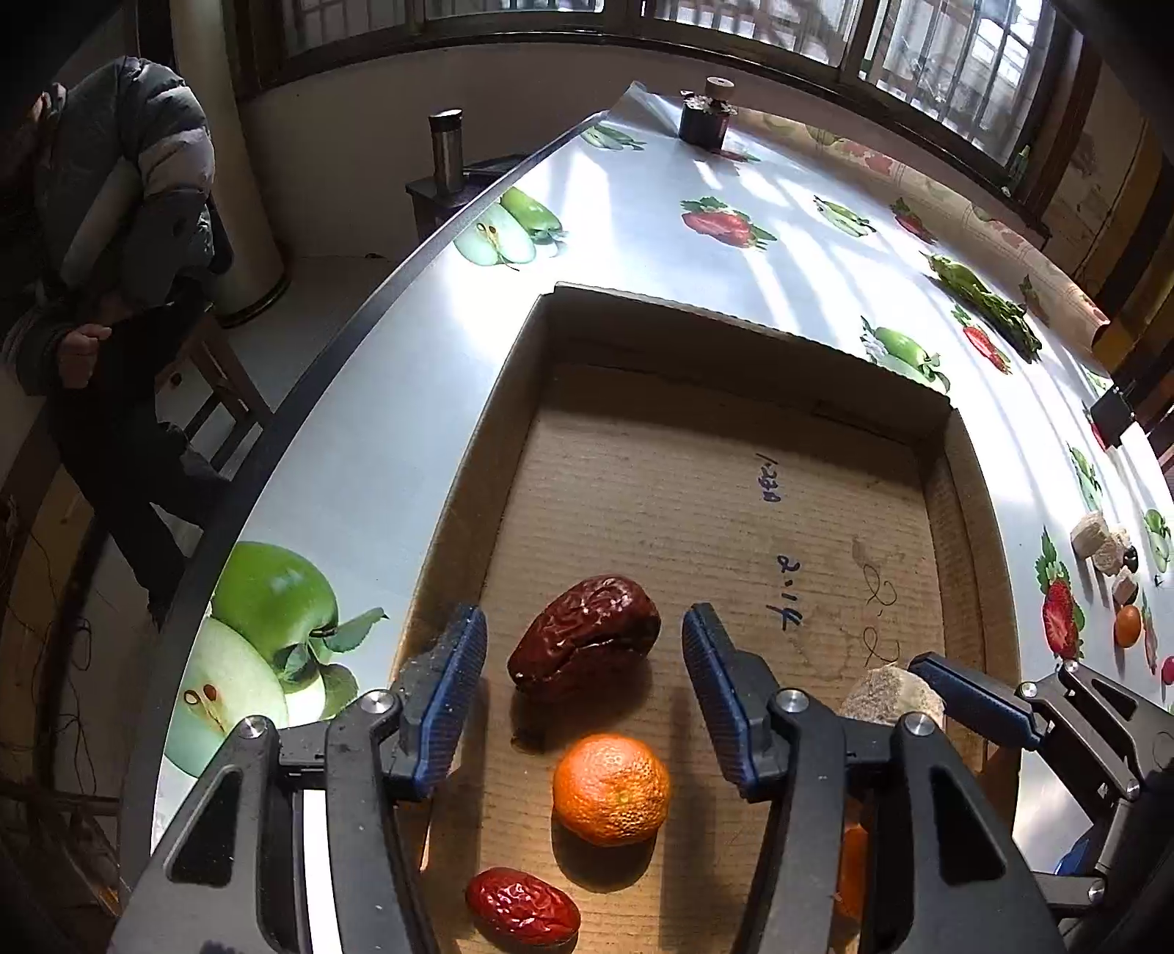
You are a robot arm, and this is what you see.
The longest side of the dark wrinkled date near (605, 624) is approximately 42 mm.
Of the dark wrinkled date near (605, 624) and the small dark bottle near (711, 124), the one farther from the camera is the small dark bottle.
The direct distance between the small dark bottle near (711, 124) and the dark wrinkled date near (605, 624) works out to 555 mm.
